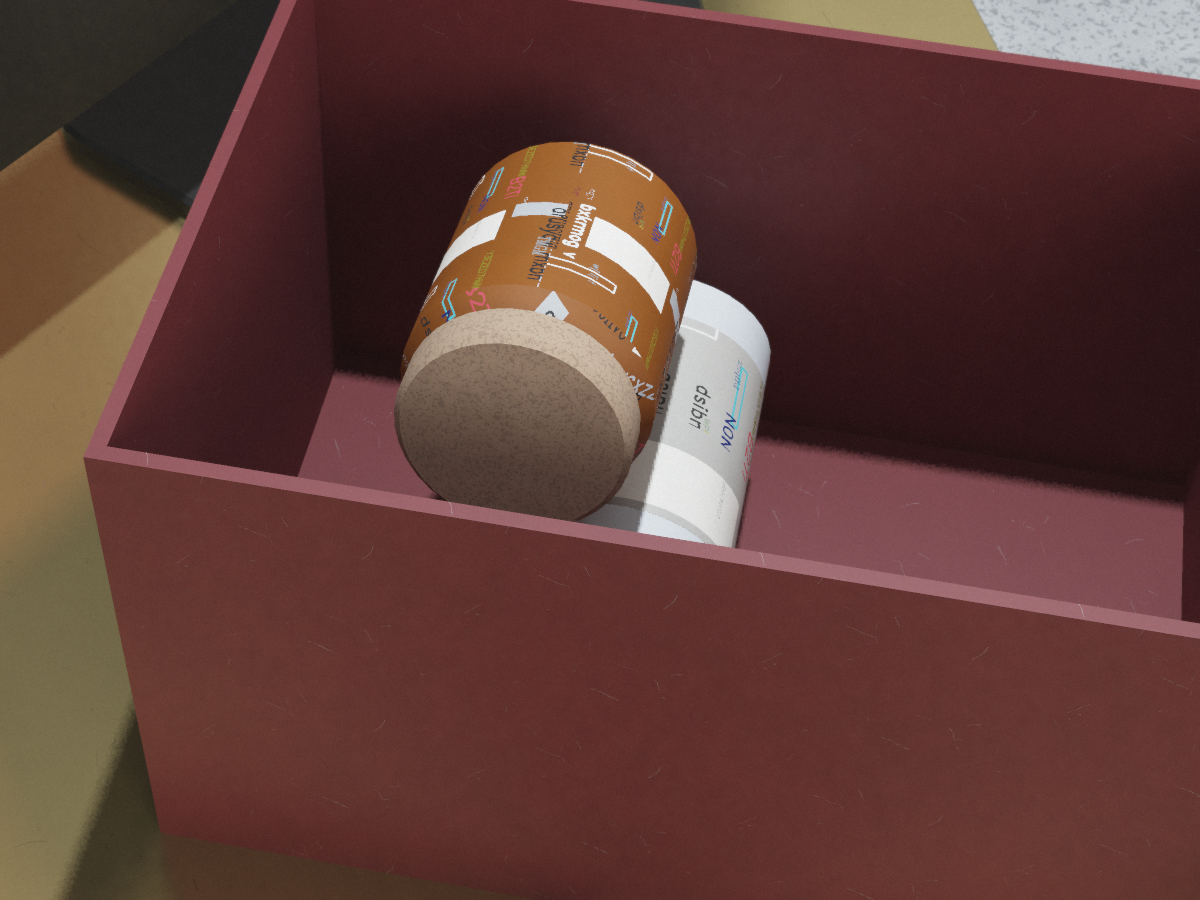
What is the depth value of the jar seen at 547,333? 0.597 m
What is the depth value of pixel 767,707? 0.585 m
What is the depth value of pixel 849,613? 0.551 m
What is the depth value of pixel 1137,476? 0.785 m
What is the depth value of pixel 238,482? 0.555 m
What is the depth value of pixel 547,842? 0.652 m
